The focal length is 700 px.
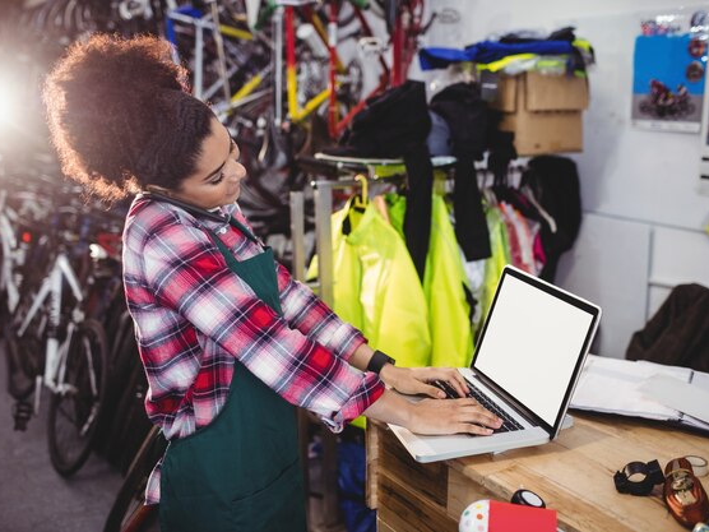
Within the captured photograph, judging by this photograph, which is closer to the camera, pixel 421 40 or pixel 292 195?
pixel 292 195

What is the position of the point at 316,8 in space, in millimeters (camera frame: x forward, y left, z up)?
(4372, 234, 1608)

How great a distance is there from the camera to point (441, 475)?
141 centimetres

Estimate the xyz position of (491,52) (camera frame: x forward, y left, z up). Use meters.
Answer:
(2.34, -0.46, 0.71)

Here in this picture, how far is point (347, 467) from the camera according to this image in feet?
8.67

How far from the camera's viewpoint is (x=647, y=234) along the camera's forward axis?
2.66m

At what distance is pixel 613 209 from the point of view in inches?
110

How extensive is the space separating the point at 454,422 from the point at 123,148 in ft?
2.61

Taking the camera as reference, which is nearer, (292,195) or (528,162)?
(292,195)

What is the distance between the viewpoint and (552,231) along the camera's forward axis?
2679mm

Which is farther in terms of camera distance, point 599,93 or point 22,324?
point 22,324

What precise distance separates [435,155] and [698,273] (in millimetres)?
1068

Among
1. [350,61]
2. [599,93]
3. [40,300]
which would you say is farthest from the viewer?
[350,61]

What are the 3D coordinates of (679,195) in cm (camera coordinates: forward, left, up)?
(255, -119, 26)

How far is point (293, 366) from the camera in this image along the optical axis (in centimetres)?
125

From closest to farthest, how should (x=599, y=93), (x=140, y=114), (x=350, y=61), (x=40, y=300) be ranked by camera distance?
(x=140, y=114) → (x=599, y=93) → (x=40, y=300) → (x=350, y=61)

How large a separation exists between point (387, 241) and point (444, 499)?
106 centimetres

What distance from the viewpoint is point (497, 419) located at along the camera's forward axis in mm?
1371

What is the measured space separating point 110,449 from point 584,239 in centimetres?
224

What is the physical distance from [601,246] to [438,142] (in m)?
0.92

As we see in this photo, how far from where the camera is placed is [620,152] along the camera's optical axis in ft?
8.95

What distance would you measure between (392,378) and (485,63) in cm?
129

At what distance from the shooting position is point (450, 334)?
2.33 m
